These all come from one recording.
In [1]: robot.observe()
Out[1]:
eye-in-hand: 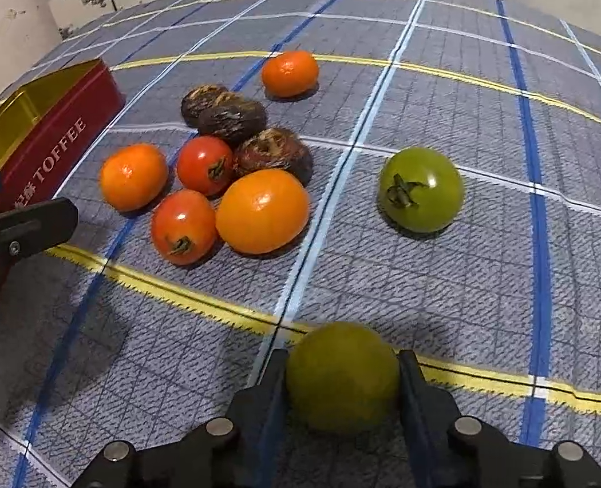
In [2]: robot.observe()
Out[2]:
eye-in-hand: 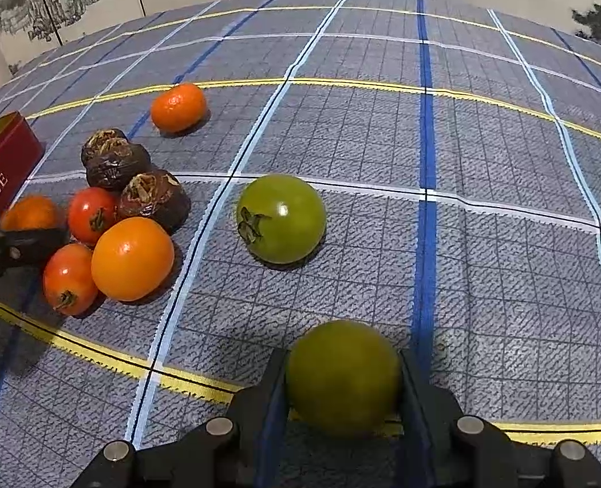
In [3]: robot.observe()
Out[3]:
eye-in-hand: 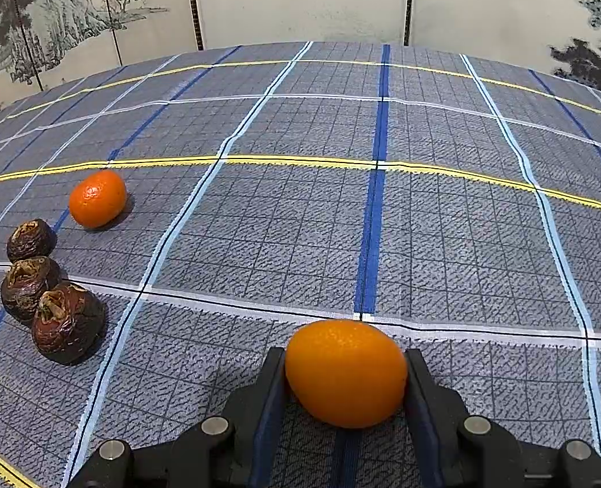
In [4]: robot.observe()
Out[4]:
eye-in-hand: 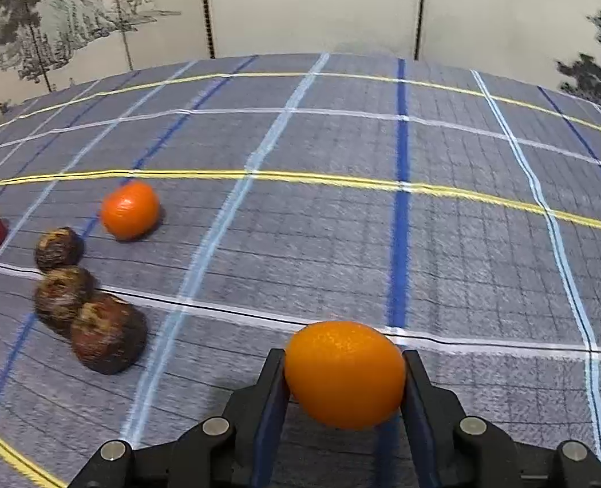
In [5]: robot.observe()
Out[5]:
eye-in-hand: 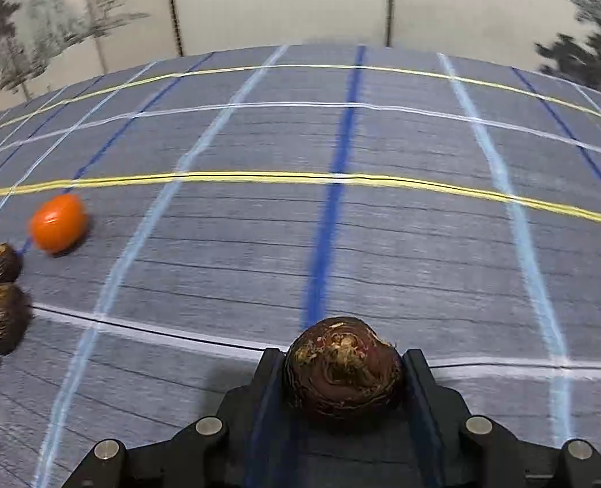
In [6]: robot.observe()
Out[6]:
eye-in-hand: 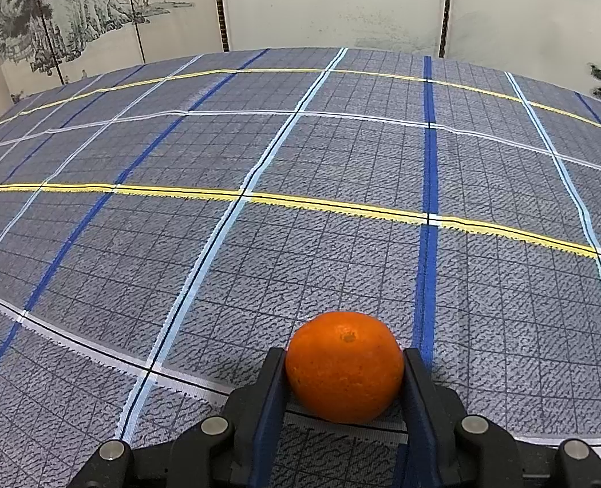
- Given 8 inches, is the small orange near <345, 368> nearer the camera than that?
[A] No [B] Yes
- B
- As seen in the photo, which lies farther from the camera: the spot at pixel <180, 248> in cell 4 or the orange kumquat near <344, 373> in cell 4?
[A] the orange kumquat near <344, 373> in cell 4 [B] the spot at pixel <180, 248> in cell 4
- B
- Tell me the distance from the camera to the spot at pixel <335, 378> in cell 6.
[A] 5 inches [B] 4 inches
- B
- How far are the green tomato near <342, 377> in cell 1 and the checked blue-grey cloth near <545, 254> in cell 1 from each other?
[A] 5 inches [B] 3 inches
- A
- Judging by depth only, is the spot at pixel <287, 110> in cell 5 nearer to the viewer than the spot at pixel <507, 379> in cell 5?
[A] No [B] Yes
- A
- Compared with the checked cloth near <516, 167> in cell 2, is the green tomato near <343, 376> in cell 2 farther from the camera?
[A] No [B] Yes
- A
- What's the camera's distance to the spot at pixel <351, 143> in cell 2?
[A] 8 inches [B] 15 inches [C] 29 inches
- A
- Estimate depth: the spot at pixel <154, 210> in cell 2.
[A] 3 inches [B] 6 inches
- B
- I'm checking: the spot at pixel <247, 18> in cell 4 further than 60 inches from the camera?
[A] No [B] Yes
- A
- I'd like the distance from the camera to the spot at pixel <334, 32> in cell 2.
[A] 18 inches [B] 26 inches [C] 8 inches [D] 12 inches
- D
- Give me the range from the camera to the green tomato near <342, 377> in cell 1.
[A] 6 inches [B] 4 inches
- B
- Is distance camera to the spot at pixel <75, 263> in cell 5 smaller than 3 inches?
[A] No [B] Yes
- A
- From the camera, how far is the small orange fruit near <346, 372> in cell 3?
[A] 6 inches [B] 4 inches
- B
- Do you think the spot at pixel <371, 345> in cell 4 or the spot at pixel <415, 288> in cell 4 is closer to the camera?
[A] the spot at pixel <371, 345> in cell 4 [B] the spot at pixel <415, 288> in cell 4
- A
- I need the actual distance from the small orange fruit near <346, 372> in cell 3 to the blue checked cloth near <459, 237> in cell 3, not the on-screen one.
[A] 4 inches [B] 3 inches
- A
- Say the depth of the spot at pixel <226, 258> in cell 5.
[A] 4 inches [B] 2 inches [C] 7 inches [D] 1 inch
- C
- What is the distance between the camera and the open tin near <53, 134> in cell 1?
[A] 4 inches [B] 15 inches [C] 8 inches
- C
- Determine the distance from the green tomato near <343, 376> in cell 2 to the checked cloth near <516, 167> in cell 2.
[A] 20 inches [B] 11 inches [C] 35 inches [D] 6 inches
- D
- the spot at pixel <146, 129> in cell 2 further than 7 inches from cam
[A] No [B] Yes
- B
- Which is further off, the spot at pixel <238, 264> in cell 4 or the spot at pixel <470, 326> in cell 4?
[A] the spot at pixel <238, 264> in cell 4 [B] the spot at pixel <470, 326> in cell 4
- A
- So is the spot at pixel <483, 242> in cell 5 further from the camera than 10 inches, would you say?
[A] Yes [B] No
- B
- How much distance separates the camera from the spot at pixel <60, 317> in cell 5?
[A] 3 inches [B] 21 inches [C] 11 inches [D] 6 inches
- D
